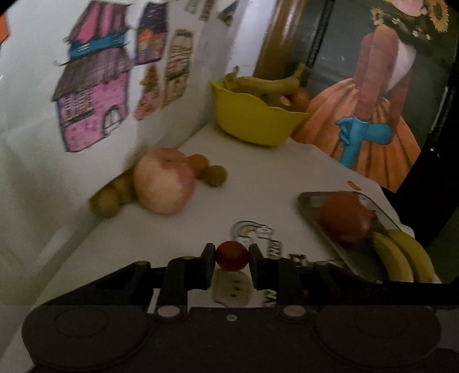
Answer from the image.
### Can I get the width of the apple, in cm? Digits only.
6.0

### Which is closer to where the photo was taken from, the apple or the metal tray?
apple

